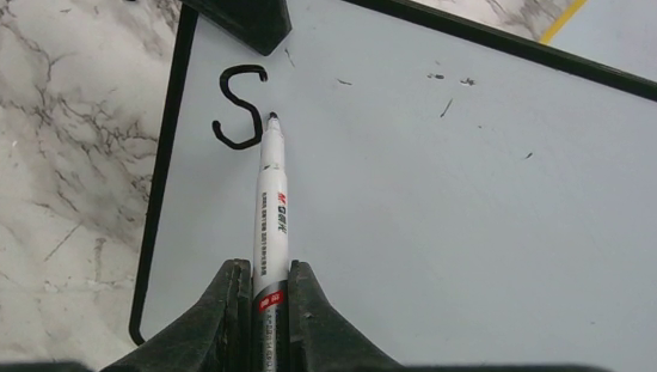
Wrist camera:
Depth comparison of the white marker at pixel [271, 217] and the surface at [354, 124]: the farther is the surface at [354, 124].
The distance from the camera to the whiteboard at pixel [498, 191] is 22.7 cm.
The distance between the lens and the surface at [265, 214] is 15.2 cm.
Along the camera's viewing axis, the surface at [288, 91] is 19.5 cm out.
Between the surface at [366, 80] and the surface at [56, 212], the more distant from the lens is the surface at [56, 212].
